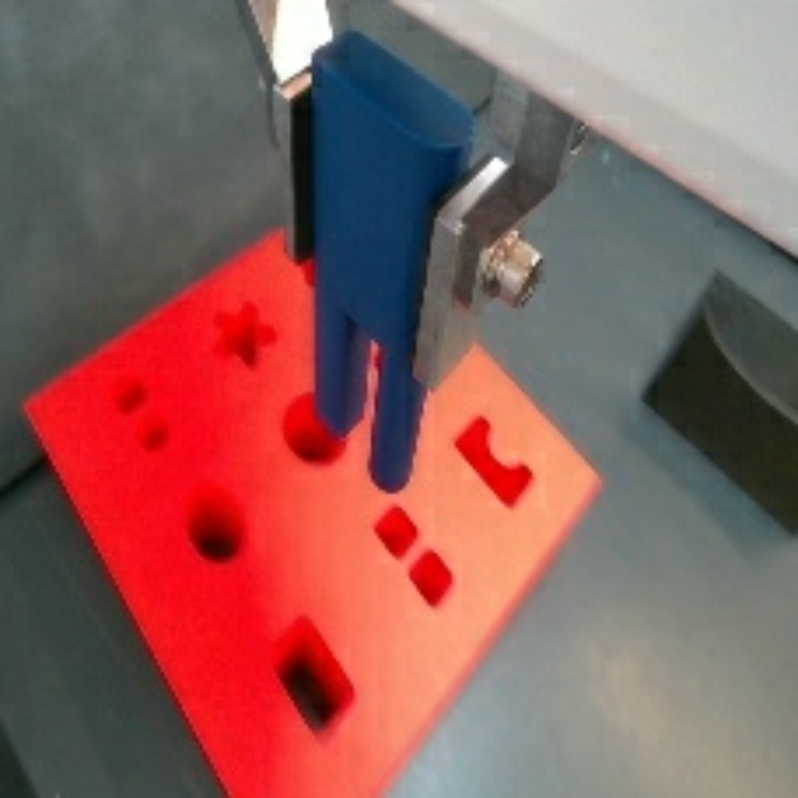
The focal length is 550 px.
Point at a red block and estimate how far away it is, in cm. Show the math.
Location: (309, 621)
Edge pixels: (148, 643), (523, 393)
Size in pixels = √((523 − 148)² + (643 − 393)²) = 451 px
Physical size ≈ 23.3 cm
Distance from the camera = focal length × physical size ÷ size in pixels = 550 × 23.3 ÷ 451 = 28.4 cm
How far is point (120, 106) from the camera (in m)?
0.34
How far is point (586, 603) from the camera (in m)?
0.33
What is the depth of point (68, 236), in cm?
32.8
